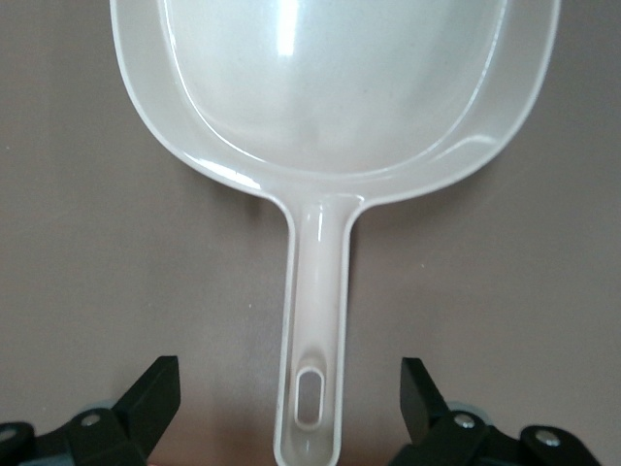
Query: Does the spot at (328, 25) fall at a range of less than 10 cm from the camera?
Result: No.
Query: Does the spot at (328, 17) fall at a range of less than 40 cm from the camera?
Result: Yes.
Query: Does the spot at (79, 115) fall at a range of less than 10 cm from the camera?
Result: No.
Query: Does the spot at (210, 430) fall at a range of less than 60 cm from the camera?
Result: Yes.
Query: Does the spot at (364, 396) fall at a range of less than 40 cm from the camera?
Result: Yes.
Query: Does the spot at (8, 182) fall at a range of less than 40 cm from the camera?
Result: Yes.
